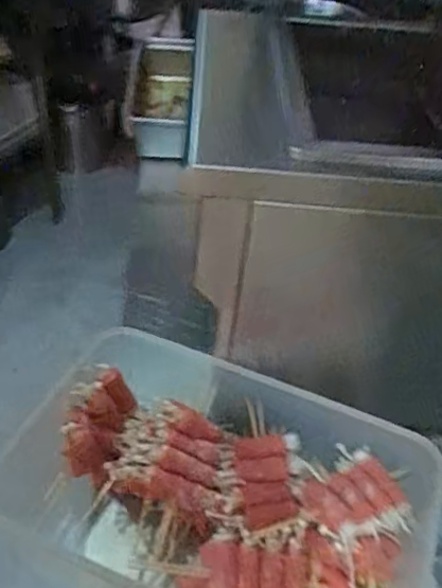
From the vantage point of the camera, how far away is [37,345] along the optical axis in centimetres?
189.5

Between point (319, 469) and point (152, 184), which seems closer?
point (319, 469)

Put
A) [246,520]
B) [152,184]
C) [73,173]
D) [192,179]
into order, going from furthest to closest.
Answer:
[73,173], [152,184], [246,520], [192,179]

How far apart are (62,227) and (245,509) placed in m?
1.685

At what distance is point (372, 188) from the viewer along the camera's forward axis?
42.1 cm

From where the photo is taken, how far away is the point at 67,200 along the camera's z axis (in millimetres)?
1991

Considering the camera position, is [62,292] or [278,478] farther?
[62,292]

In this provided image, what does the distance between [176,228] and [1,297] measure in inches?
23.92

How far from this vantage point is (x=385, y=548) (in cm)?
45.8

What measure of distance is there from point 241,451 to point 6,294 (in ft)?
5.297

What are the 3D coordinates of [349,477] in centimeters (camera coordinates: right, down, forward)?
(10.6, 15.2, 49.4)

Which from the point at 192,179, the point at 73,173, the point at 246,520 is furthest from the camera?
the point at 73,173

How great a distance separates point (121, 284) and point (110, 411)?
156.6cm

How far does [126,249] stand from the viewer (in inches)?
80.67

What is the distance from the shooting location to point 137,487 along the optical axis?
496 millimetres

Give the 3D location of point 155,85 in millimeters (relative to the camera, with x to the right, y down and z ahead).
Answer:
(-126, -393, 1173)

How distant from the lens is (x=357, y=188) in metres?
0.421

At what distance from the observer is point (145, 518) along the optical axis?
0.507 meters

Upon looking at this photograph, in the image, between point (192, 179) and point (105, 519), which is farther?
point (105, 519)

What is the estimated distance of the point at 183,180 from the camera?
423 millimetres

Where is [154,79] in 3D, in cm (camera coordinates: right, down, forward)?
(-12.6, -39.8, 116.0)

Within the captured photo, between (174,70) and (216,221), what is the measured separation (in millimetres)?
785

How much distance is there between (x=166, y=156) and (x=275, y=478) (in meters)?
0.620
